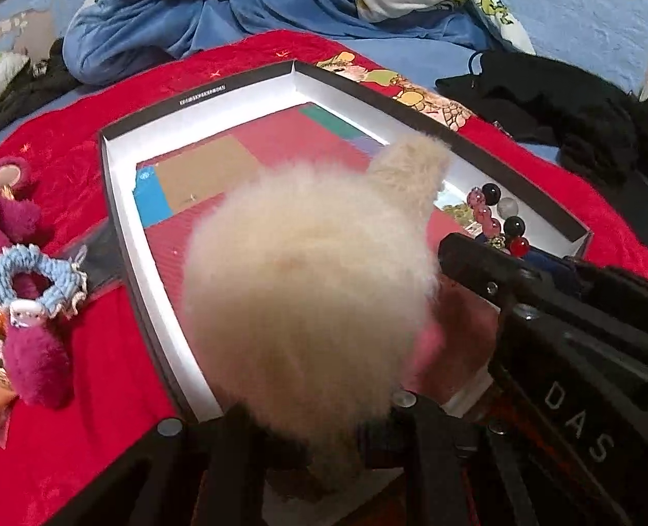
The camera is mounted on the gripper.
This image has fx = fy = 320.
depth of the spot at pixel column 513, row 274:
9.0 centimeters
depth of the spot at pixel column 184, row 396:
9.8 centimeters
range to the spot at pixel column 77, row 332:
13.2 centimeters
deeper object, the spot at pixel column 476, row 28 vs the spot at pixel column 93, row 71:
The spot at pixel column 476, row 28
